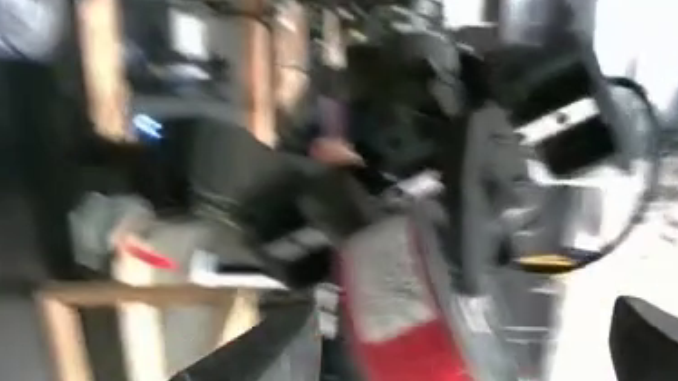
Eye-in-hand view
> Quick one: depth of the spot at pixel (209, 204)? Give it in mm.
524 mm
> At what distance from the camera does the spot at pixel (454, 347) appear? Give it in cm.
18.4 cm
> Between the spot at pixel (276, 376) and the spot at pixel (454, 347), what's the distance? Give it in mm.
116 mm
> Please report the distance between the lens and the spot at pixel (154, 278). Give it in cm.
62.6 cm
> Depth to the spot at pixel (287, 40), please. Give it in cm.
171.4 cm
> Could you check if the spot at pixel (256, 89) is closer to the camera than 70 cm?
nope
